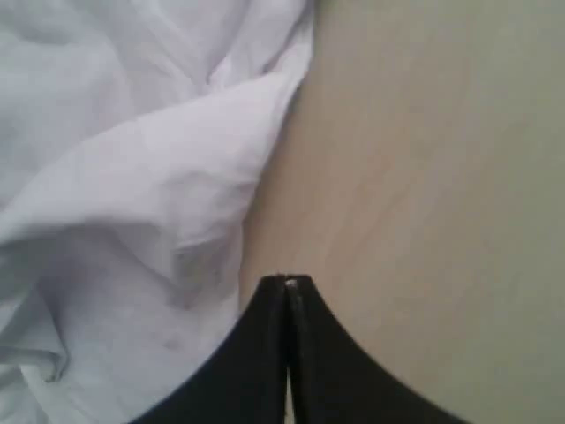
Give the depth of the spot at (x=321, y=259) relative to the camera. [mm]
Maybe 176 mm.
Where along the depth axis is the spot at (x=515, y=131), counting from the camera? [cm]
About 14.2 cm from the camera.
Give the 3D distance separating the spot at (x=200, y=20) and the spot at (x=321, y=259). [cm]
About 10.3 cm apart.
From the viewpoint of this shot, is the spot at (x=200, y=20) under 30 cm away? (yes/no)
Yes
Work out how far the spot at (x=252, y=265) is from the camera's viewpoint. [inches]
I'd say 7.3 in.
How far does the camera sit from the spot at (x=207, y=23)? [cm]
16.4 cm.
